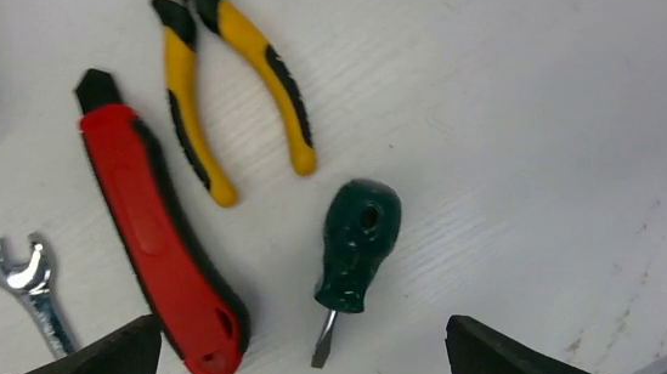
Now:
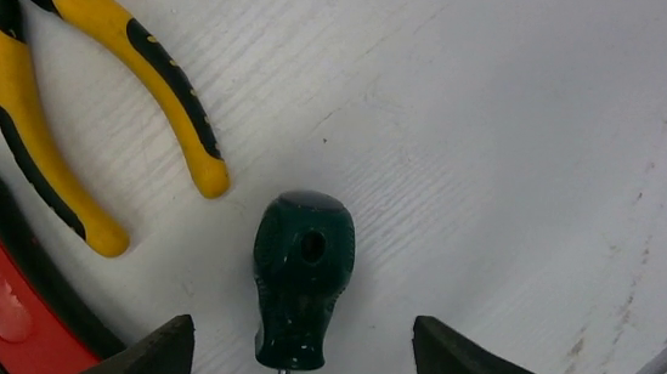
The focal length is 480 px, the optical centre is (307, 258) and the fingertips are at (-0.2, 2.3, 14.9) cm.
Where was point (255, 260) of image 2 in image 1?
[326, 224]
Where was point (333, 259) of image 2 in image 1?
[383, 229]
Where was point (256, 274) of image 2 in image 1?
[325, 234]
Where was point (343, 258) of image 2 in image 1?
[390, 230]
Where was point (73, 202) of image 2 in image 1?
[207, 164]
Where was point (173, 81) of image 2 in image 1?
[289, 89]
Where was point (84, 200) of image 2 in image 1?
[213, 164]
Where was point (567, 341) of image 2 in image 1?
[567, 338]
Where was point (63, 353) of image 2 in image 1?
[180, 269]
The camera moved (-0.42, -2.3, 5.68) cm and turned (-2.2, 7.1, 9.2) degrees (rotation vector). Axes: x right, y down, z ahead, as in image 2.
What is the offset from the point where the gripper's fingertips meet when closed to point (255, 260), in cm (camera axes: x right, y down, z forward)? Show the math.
Match in image 1: (326, 224)
Lens distortion: small
With the camera's turn undone = (326, 224) rotated by (2.2, -7.1, -9.2) degrees = (259, 207)
Parallax in y = 207 - 260 = -53 px
Pixels from centre = 207 - 258 = -51 px
Depth = (focal length × move down - pixels from centre × move ahead) / parallax = (480 × (-2.3) - (-51) × 5.68) / (-53) = (-1104 - (-289.68)) / (-53) = -814.32 / (-53) = 15.4 cm
Right of the camera = (x - centre x) × depth / focal length = (255 - 307) × 15.4 / 480 = -1.7 cm
Down from the camera = (y - centre y) × depth / focal length = (260 - 258) × 15.4 / 480 = 0.1 cm
Offset = (right, down, depth) - fingertips = (-1.7, 0.1, 15.4) - (-0.2, 2.3, 14.9) = (-1.5, -2.2, 0.5) cm
Is that point where the fingertips would close? no
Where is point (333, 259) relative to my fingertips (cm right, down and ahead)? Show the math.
Match in image 1: (383, 229)
Lens distortion: small
With the camera's turn undone = (383, 229) rotated by (2.2, -7.1, -9.2) degrees = (316, 204)
Parallax in y = 204 - 259 = -55 px
Pixels from centre = 204 - 258 = -54 px
Depth = (focal length × move down - pixels from centre × move ahead) / parallax = (480 × (-2.3) - (-54) × 5.68) / (-55) = (-1104 - (-306.72)) / (-55) = -797.28 / (-55) = 14.5 cm
Right of the camera = (x - centre x) × depth / focal length = (333 - 307) × 14.5 / 480 = 0.8 cm
Down from the camera = (y - centre y) × depth / focal length = (259 - 258) × 14.5 / 480 = 0.0 cm
Offset = (right, down, depth) - fingertips = (0.8, 0.0, 14.5) - (-0.2, 2.3, 14.9) = (1.0, -2.3, -0.4) cm
Is that point where the fingertips would close? no
